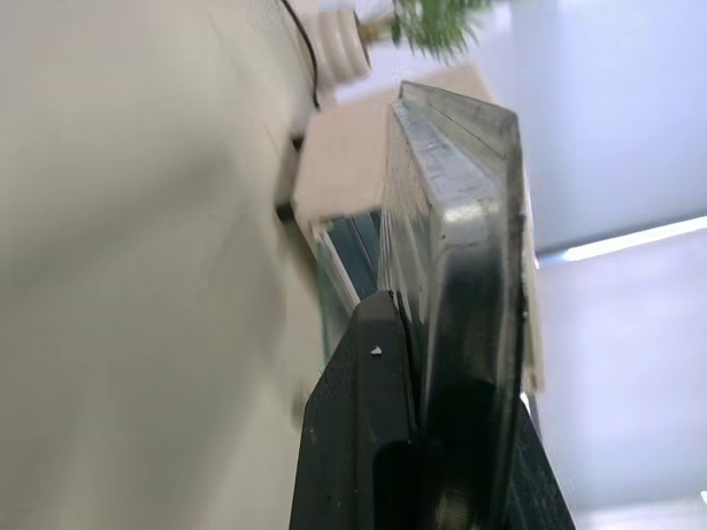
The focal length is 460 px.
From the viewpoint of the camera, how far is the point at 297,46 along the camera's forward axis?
0.545m

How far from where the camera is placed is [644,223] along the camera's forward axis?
0.945 meters

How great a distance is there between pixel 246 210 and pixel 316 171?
81mm

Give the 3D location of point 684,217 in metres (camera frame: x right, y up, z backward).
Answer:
(0.689, 0.098, -0.928)

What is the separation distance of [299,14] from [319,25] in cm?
2.7

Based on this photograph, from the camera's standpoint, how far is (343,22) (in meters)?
0.557

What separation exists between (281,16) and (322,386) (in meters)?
0.536

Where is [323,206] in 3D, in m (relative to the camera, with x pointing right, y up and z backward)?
(-0.022, 0.043, -0.338)

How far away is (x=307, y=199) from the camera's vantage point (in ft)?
1.130

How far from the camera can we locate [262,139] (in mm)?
372

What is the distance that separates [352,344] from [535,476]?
33 mm

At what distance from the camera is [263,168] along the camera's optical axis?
14.19 inches

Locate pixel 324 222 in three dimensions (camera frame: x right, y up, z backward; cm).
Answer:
(-2.2, 3.2, -34.4)

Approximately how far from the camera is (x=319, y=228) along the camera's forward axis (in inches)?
13.61

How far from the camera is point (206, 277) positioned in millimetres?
235

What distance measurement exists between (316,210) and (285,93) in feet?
0.616

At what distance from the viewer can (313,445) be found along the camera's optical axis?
0.201 ft
